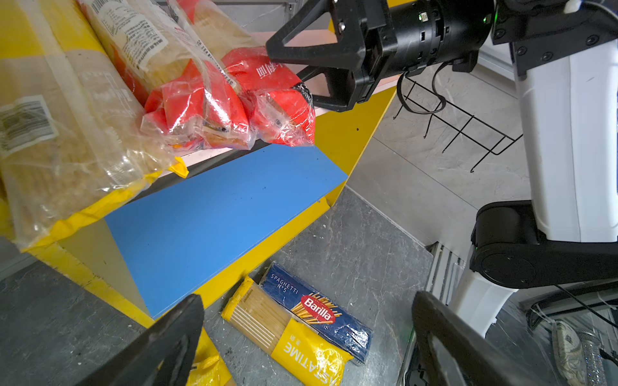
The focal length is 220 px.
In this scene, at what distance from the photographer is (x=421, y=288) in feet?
2.009

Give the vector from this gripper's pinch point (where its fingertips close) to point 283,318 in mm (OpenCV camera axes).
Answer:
(-53, 214, 356)

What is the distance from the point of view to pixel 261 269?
53.1 cm

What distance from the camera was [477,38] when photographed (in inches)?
8.00

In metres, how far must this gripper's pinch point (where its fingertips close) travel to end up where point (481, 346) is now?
0.060

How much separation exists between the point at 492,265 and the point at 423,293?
27.8cm

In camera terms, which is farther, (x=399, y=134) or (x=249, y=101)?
(x=399, y=134)

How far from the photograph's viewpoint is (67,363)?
357 mm

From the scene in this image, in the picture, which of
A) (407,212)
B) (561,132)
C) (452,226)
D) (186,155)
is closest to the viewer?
(186,155)

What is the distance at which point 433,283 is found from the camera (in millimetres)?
630

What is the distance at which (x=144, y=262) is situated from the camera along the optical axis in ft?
1.130

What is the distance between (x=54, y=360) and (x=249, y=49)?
555 millimetres

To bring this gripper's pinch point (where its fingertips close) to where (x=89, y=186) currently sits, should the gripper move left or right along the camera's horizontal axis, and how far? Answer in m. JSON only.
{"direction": "left", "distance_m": 0.110}

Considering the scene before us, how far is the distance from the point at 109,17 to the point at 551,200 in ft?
1.494

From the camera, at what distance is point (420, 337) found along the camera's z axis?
90 millimetres

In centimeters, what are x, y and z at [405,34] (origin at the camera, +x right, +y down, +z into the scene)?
(8.6, -12.3, 19.2)

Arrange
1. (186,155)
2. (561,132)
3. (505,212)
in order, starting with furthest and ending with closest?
(505,212)
(561,132)
(186,155)

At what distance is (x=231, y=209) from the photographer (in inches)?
17.56

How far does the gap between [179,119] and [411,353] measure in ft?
2.095

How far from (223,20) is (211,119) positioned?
151 millimetres

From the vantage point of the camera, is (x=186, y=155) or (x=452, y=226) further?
(x=452, y=226)

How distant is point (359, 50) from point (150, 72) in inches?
6.00

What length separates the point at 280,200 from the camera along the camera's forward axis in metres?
0.492

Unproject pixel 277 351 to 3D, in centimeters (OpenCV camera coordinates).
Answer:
(-6.2, 31.0, 42.5)

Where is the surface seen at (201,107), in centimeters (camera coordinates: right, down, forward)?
(-7.0, -4.6, 14.1)

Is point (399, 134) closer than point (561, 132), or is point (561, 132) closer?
point (561, 132)

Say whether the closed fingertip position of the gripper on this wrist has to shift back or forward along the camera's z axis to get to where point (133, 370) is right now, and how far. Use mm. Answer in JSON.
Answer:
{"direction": "back", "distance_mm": 35}
